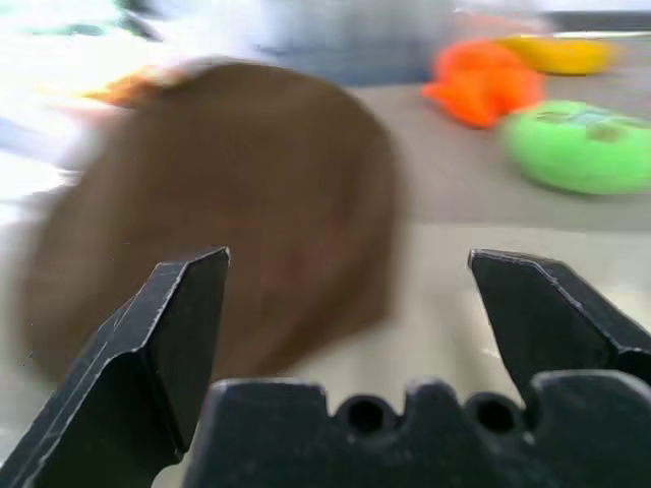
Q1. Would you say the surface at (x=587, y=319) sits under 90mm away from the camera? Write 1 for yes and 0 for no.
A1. 1

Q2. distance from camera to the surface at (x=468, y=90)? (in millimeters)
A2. It's roughly 390mm from the lens.

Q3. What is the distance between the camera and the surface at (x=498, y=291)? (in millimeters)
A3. Approximately 92mm.

